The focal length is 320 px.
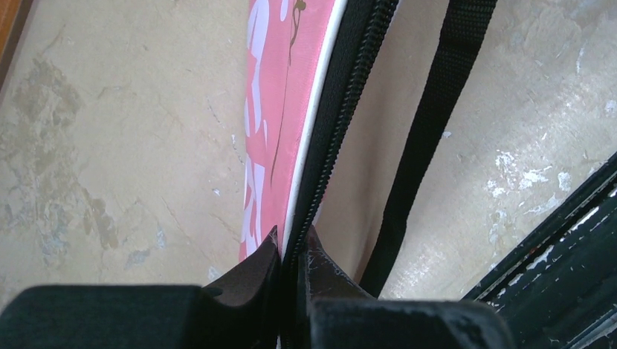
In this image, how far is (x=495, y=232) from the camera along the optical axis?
246 millimetres

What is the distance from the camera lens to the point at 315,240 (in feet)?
0.402

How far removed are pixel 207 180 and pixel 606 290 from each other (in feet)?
1.098

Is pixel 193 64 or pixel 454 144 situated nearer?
pixel 454 144

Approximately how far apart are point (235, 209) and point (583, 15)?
0.309m

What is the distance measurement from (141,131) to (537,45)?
350 millimetres

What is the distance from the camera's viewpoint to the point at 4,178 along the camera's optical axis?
1.255 feet

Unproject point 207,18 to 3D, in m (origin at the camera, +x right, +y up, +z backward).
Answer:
(-0.091, 0.141, -0.290)

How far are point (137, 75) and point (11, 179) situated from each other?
0.219 metres

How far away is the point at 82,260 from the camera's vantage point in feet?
1.199

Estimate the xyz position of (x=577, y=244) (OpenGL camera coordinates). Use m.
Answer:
(0.198, -0.052, -0.228)

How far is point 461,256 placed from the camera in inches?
10.04

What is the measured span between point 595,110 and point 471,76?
0.086 meters

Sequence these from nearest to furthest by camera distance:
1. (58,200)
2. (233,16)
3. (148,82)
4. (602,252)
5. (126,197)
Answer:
(602,252), (233,16), (148,82), (126,197), (58,200)

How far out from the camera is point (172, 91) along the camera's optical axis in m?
0.308

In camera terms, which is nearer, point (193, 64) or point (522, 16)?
point (522, 16)

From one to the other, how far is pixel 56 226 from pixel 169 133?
193 mm

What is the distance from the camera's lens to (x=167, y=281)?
336 millimetres

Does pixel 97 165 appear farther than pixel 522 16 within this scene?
Yes

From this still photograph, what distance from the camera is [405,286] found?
10.63 inches

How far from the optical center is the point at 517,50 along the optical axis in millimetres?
229

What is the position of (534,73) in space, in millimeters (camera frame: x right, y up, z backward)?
(164, 73, -227)

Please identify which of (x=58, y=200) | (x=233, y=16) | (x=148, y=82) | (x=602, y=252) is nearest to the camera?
(x=602, y=252)
